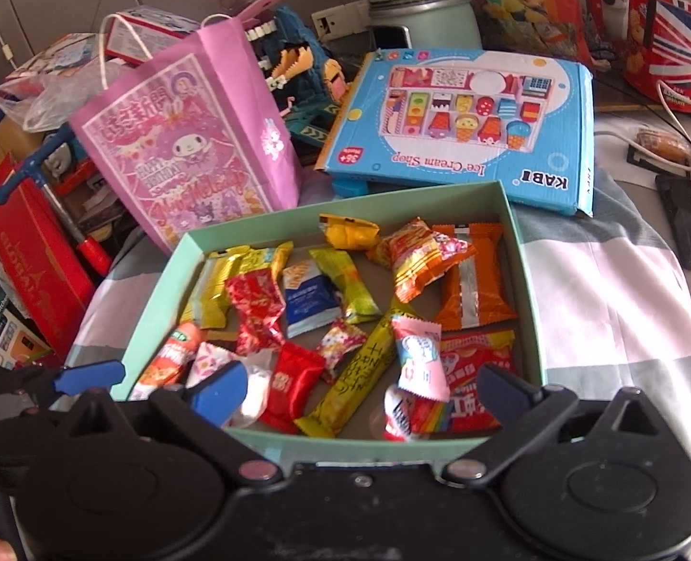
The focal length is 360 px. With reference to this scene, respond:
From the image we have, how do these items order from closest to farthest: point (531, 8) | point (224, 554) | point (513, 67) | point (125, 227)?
1. point (224, 554)
2. point (513, 67)
3. point (531, 8)
4. point (125, 227)

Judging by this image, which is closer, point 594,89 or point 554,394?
point 554,394

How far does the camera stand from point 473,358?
0.808ft

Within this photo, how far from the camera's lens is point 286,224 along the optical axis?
393 mm

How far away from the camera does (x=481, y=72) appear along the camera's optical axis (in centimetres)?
38.7

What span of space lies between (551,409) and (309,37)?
69.4 cm

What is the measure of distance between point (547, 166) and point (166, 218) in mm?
480

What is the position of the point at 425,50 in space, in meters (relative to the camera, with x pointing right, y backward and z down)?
(0.114, -0.434, -0.339)

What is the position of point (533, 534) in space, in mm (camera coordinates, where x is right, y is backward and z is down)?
(27, -37, 37)

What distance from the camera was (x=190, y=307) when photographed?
386 millimetres

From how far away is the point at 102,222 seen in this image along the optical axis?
0.64 metres

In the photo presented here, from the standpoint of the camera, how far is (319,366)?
283mm

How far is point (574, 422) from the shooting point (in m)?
0.07

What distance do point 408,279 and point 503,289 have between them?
0.269 feet

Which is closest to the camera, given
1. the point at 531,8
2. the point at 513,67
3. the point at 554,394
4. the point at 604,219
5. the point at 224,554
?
the point at 224,554

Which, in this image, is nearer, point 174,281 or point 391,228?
point 391,228

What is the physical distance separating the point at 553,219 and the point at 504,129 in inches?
4.75

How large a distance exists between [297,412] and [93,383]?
161 mm

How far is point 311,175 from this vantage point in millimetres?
521

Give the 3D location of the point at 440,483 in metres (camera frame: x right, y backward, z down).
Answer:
(0.016, -0.053, 0.035)

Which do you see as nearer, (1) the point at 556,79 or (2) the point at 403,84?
(1) the point at 556,79

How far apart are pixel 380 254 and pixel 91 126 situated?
0.38m

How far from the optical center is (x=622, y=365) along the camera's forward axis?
214 mm
